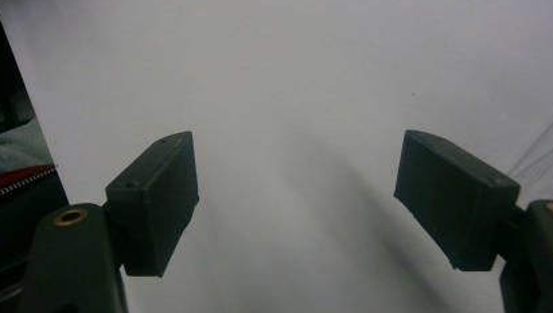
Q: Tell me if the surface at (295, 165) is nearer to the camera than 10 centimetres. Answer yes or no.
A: No
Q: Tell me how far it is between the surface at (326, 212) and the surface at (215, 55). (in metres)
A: Approximately 0.126 metres.
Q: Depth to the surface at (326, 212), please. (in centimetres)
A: Maybe 13.7 centimetres.
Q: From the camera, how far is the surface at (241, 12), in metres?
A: About 0.202 metres.
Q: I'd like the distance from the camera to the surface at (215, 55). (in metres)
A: It's about 0.193 metres away.
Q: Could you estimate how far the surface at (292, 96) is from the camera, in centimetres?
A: About 16.5 centimetres from the camera.
